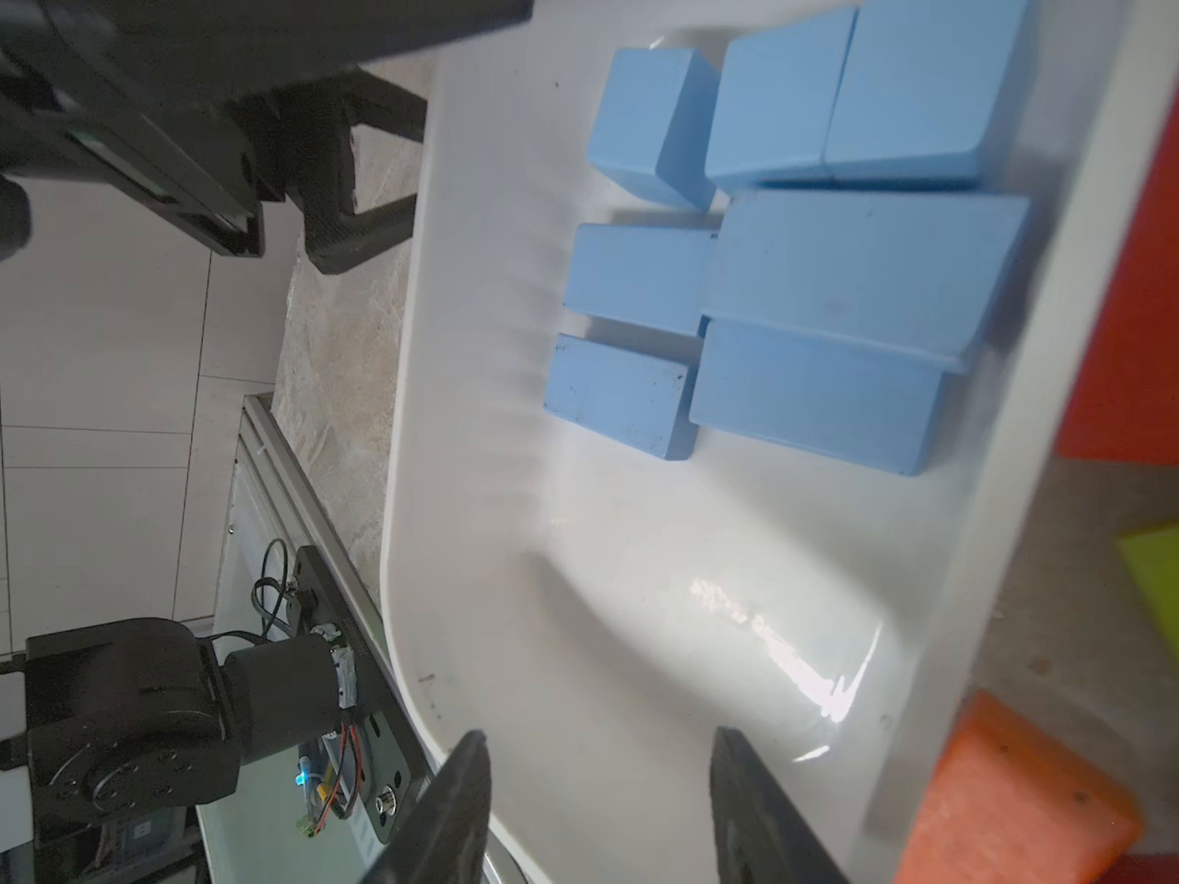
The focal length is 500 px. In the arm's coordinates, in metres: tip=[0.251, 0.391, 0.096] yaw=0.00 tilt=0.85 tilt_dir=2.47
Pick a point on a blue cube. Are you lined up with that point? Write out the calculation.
Blue cube: at (939, 75)
Spot straight below the gripper: (772, 650)
Offset right in the image: about 0.050 m
Offset up in the image: about 0.123 m
Image right, in the arm's axes = (cos(yaw), sin(yaw)) = (cos(0.00), sin(0.00)) = (1.000, 0.000)
Image up, in the arm's axes = (-sin(yaw), cos(yaw)) = (0.000, 1.000)
Move = offset right * image right + offset up * image up = 0.050 * (1.000, 0.000) + 0.123 * (0.000, 1.000) = (0.050, 0.123) m
New position = tip + move = (0.251, 0.391) + (0.050, 0.123) = (0.301, 0.514) m
Length of the move = sqrt(0.050^2 + 0.123^2) = 0.133 m
Lined up (within 0.02 m)? 0.133 >= 0.02, so no
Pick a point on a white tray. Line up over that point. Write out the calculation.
White tray: at (624, 600)
Spot straight below the gripper: (772, 650)
Offset right in the image: about -0.056 m
Offset up in the image: about 0.006 m
Image right, in the arm's axes = (cos(yaw), sin(yaw)) = (cos(0.00), sin(0.00)) = (1.000, 0.000)
Image up, in the arm's axes = (-sin(yaw), cos(yaw)) = (0.000, 1.000)
Move = offset right * image right + offset up * image up = -0.056 * (1.000, 0.000) + 0.006 * (0.000, 1.000) = (-0.056, 0.006) m
New position = tip + move = (0.251, 0.391) + (-0.056, 0.006) = (0.195, 0.397) m
Length of the move = sqrt((-0.056)^2 + 0.006^2) = 0.056 m
Already lined up (within 0.02 m)? 0.056 >= 0.02, so no
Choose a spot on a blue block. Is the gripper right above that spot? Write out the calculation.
Blue block: at (884, 271)
Spot straight below the gripper: (772, 650)
Offset right in the image: about 0.039 m
Offset up in the image: about 0.091 m
Image right, in the arm's axes = (cos(yaw), sin(yaw)) = (cos(0.00), sin(0.00)) = (1.000, 0.000)
Image up, in the arm's axes = (-sin(yaw), cos(yaw)) = (0.000, 1.000)
Move = offset right * image right + offset up * image up = 0.039 * (1.000, 0.000) + 0.091 * (0.000, 1.000) = (0.039, 0.091) m
New position = tip + move = (0.251, 0.391) + (0.039, 0.091) = (0.290, 0.482) m
Length of the move = sqrt(0.039^2 + 0.091^2) = 0.099 m
Lined up (within 0.02 m)? 0.099 >= 0.02, so no
